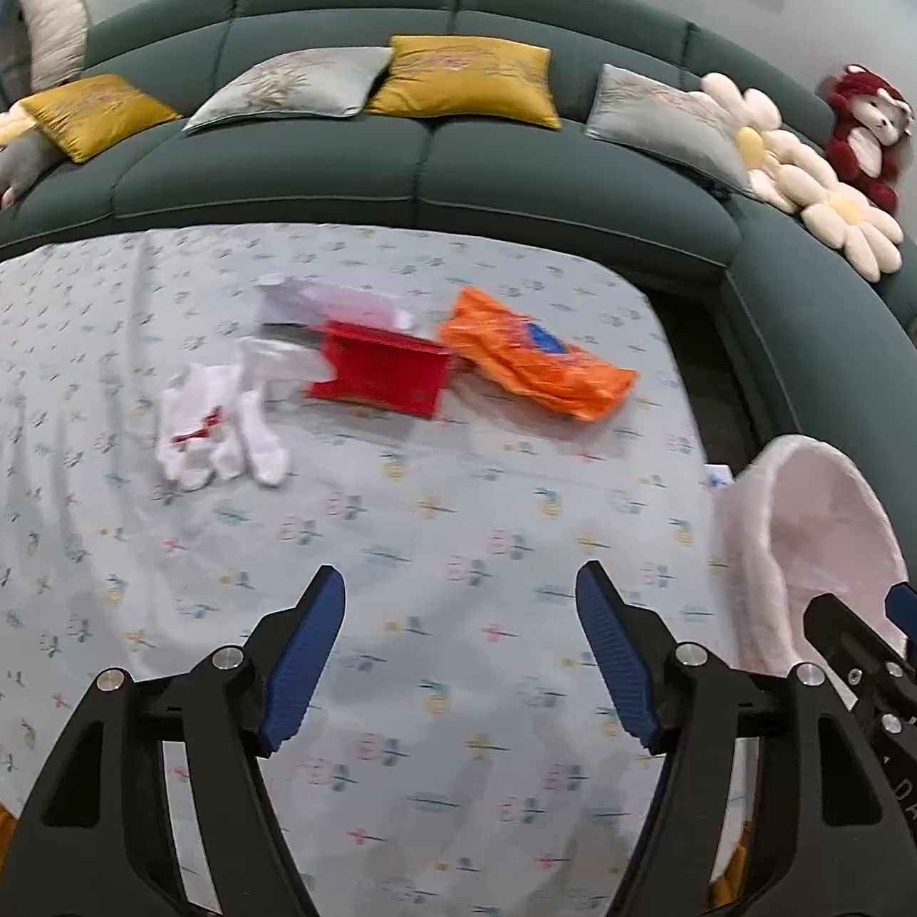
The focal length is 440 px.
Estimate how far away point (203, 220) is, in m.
0.70
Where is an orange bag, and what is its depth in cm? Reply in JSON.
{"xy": [525, 358], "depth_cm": 30.5}
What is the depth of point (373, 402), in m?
0.29
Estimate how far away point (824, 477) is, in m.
0.32
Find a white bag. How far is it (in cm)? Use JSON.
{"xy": [806, 529], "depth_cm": 35.9}
